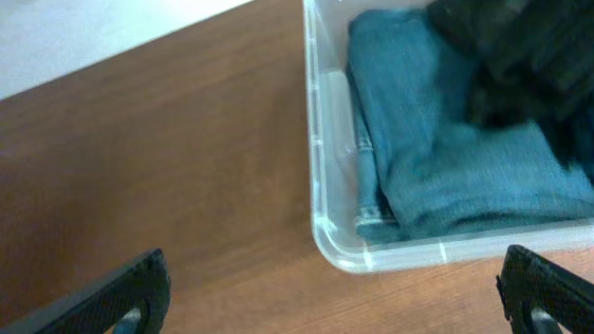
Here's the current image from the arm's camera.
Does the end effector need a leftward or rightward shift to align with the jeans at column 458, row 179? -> Right
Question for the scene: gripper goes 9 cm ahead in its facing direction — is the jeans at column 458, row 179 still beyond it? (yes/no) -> Yes
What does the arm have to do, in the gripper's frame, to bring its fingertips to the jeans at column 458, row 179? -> 8.3 cm to the right, 5.4 cm down, 13.2 cm forward
